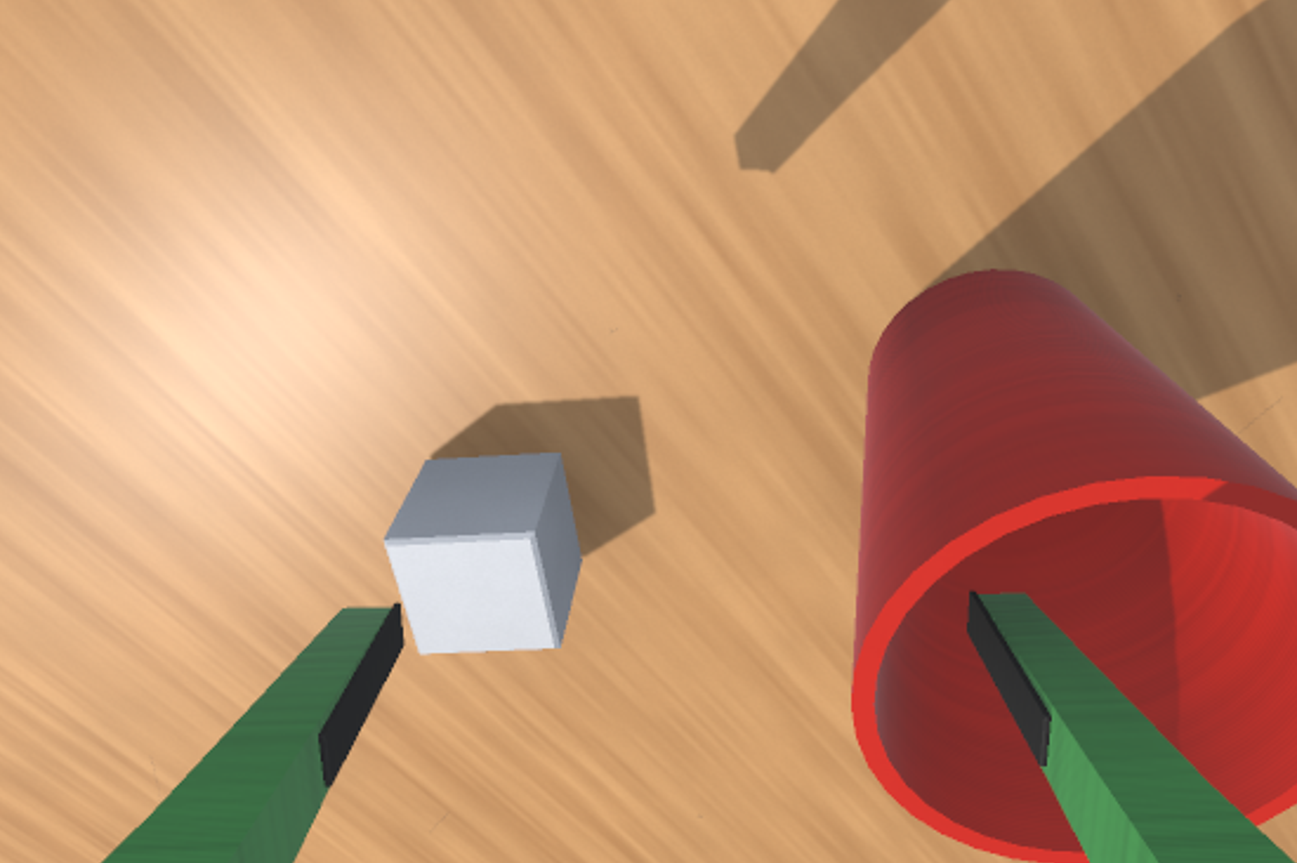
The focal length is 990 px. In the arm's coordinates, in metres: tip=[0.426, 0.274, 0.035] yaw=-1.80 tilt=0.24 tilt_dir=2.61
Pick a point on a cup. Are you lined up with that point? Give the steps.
Cup: at (1123, 581)
Where the gripper would land: (712, 356)
Offset right in the picture ≈ 0.074 m
Offset up in the picture ≈ -0.022 m
Picture right, in the arm's axes = (cos(yaw), sin(yaw)) = (cos(-1.80), sin(-1.80)) = (-0.227, -0.974)
Picture up, in the arm's axes = (-sin(yaw), cos(yaw)) = (0.974, -0.227)
Move = offset right · picture right + offset up · picture up = 0.074 · (-0.227, -0.974) + (-0.022) · (0.974, -0.227) = (-0.038, -0.067) m
Target = tip + move = (0.426, 0.274) + (-0.038, -0.067) = (0.388, 0.207) m
Length of the move = √((-0.038)² + (-0.067)²) = 0.077 m
Lined up (within 0.02 m)? 0.077 ≥ 0.02, so no
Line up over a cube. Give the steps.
Cube: at (486, 552)
Where the gripper would land: (712, 356)
Offset right in the picture ≈ -0.042 m
Offset up in the picture ≈ -0.028 m
Picture right, in the arm's axes = (cos(yaw), sin(yaw)) = (cos(-1.80), sin(-1.80)) = (-0.227, -0.974)
Picture up, in the arm's axes = (-sin(yaw), cos(yaw)) = (0.974, -0.227)
Move = offset right · picture right + offset up · picture up = -0.042 · (-0.227, -0.974) + (-0.028) · (0.974, -0.227) = (-0.018, 0.047) m
Target = tip + move = (0.426, 0.274) + (-0.018, 0.047) = (0.408, 0.321) m
Length of the move = √((-0.018)² + 0.047²) = 0.050 m
Lined up to begin with (within 0.02 m)? 0.050 ≥ 0.02, so no
